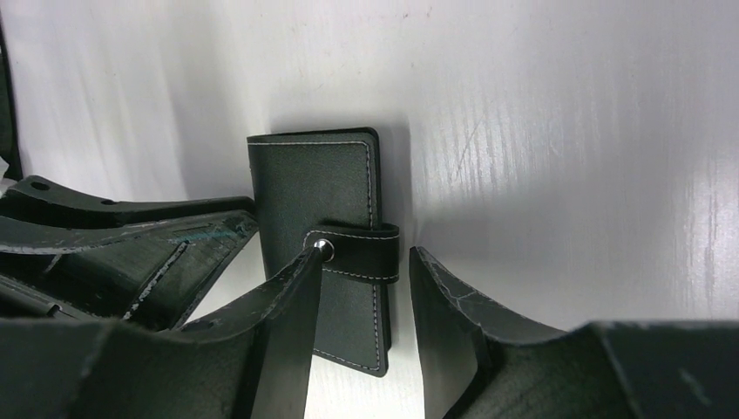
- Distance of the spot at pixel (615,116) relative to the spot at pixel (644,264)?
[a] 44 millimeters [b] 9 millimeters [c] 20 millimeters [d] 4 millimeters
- a
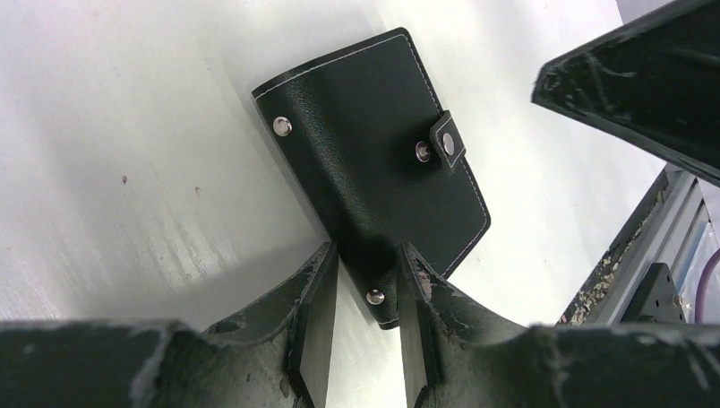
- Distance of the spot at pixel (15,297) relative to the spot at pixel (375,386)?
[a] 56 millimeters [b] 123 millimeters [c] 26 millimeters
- b
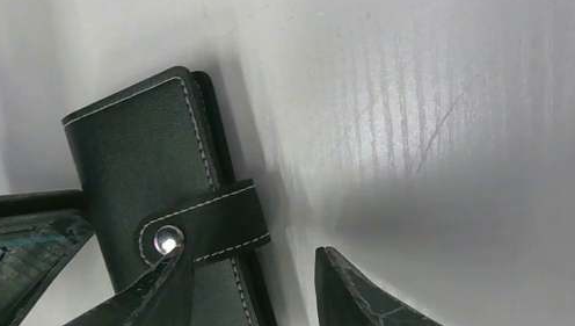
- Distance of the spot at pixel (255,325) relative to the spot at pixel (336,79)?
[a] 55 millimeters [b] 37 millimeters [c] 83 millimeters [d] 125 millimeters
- c
